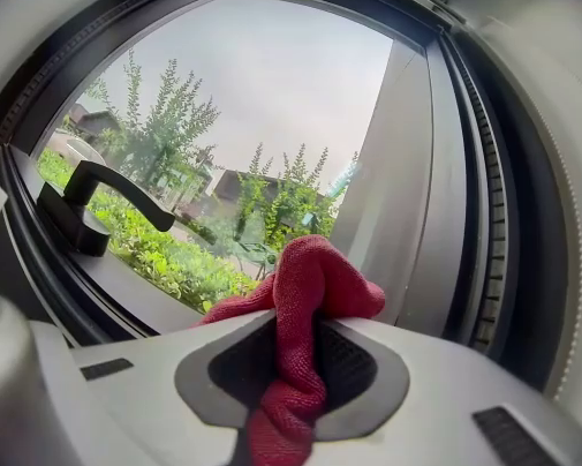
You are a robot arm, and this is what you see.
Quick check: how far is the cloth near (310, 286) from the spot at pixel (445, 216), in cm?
14.8 cm
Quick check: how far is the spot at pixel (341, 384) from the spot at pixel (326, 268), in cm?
6.3 cm
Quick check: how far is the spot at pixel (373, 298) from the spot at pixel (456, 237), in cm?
9.5 cm
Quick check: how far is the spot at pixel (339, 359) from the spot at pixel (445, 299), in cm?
9.9 cm
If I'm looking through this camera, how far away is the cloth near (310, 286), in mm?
93 mm
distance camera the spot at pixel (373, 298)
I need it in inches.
3.9 in
